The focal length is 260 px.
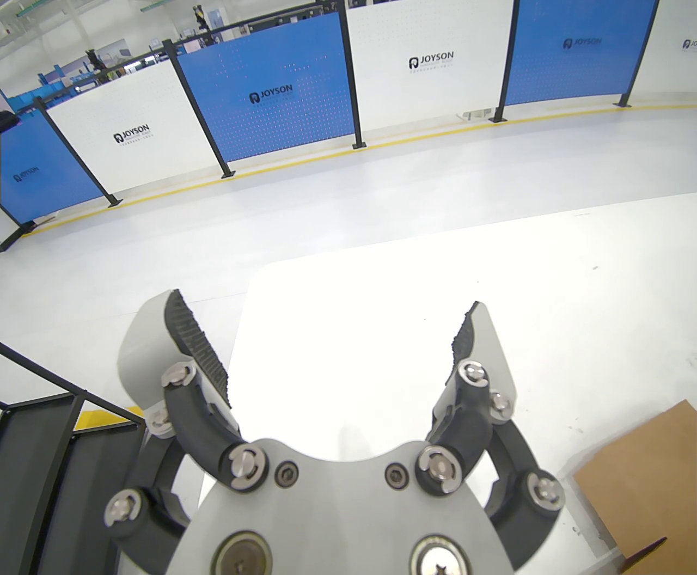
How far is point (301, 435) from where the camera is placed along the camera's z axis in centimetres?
28.5

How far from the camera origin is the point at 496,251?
16.75 inches

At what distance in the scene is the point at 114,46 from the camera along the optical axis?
2862mm

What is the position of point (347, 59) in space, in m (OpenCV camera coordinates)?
(0.062, -1.972, 2.092)

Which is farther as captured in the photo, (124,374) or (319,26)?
(319,26)

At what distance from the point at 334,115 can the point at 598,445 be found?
2842mm

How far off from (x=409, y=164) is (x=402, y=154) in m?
0.217

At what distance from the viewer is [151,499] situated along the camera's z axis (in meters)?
0.067

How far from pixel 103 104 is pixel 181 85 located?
30.40 inches

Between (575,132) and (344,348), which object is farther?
(575,132)

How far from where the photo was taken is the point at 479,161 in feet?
6.745

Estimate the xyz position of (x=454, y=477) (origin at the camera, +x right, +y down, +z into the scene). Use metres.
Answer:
(0.027, 0.043, 0.059)

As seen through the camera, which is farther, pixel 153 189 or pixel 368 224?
pixel 153 189

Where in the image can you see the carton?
(642, 474)

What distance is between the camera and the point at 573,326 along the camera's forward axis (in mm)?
317

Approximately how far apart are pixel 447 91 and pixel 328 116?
110.5 cm

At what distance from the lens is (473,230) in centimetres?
46.7

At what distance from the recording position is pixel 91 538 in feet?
2.096
